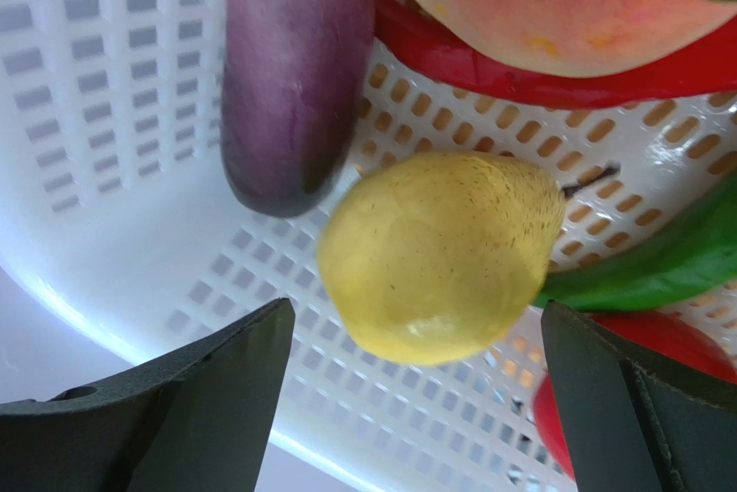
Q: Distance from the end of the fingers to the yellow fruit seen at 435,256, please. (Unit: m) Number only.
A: 0.03
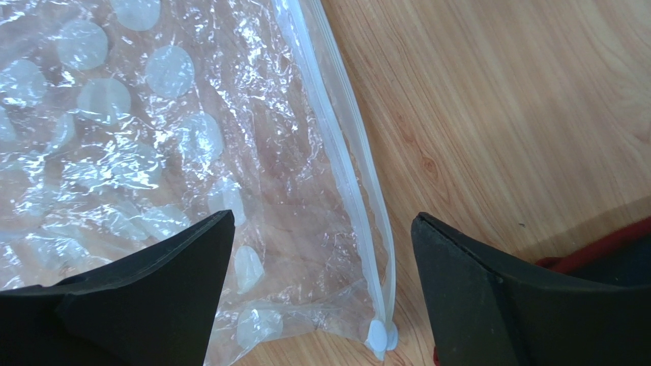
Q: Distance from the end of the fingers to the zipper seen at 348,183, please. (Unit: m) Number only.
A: 0.04
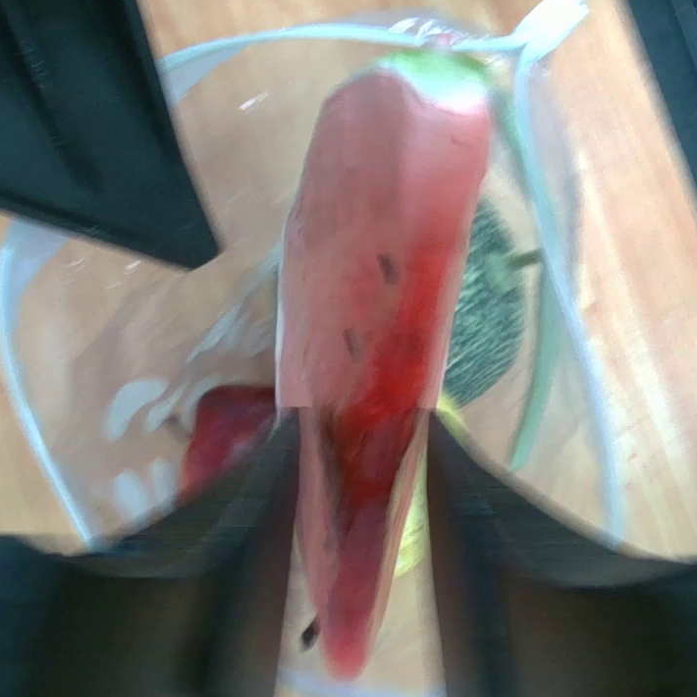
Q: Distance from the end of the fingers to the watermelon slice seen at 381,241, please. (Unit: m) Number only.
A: 0.05
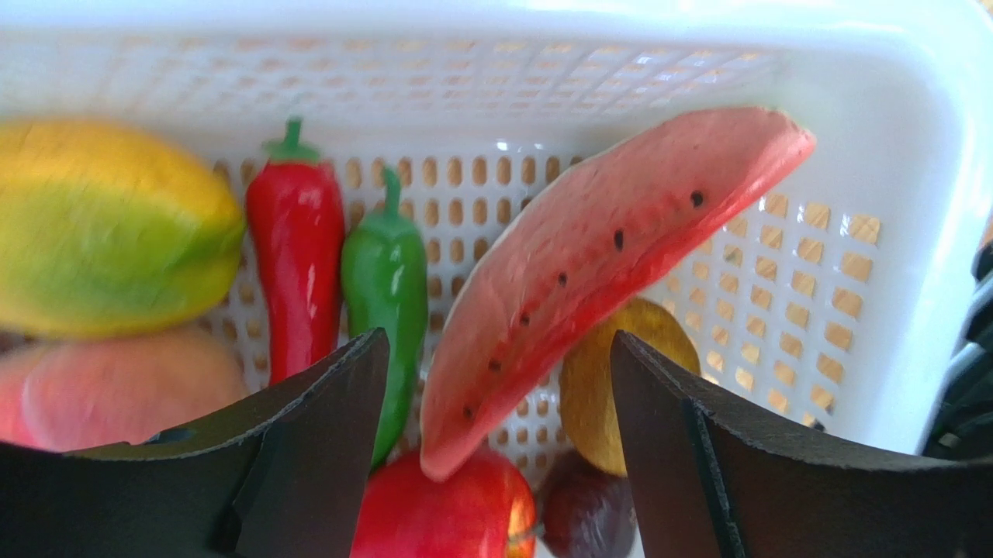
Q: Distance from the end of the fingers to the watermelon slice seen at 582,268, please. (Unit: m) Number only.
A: 0.03
